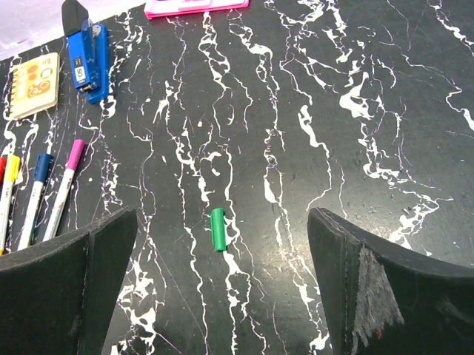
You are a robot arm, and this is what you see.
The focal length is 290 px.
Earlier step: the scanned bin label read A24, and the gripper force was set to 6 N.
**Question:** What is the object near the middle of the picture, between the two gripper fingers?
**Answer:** It is a small green cylinder that looks like a pen cap.

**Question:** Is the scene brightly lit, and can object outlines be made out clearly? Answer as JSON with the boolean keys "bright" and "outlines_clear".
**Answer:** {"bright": true, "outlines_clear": true}

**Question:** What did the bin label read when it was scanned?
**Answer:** The bin label read A24.

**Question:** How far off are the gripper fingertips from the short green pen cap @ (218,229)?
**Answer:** About 0.141 metres from the short green pen cap @ (218,229).

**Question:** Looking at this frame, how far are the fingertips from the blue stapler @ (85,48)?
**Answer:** About 0.369 metres.

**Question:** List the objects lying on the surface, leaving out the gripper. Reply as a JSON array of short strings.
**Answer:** ["stapler", "notepad", "red marker", "yellow marker", "blue-capped marker", "pink-capped marker", "small green cylinder", "pink object cut off by the frame"]

